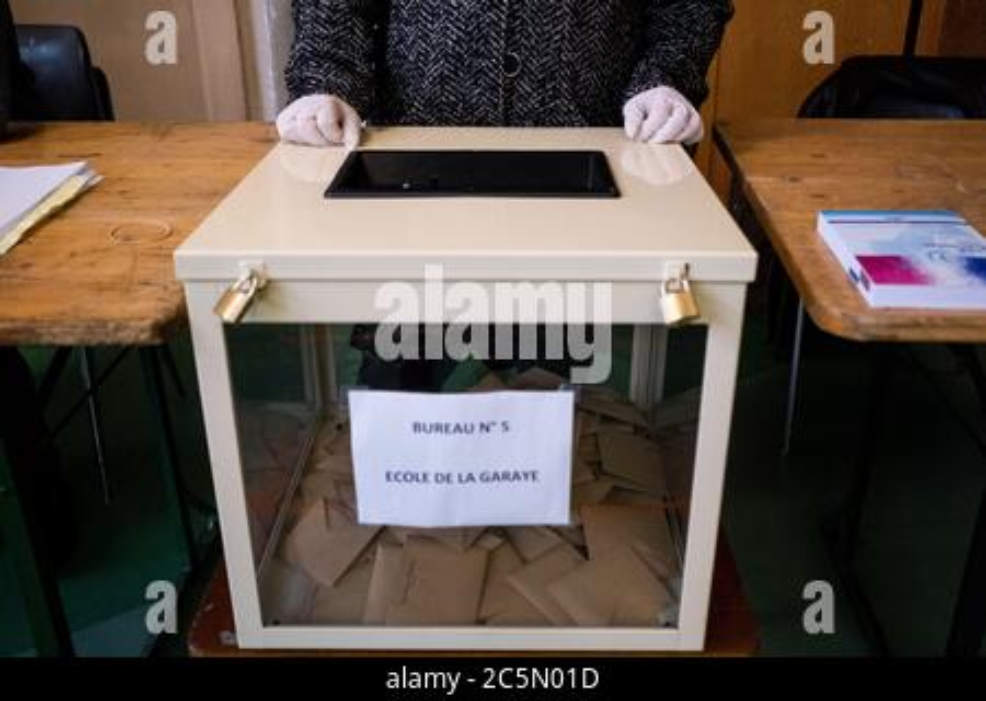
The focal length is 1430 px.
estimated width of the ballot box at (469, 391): 1.8 feet
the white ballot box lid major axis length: 1.6 feet
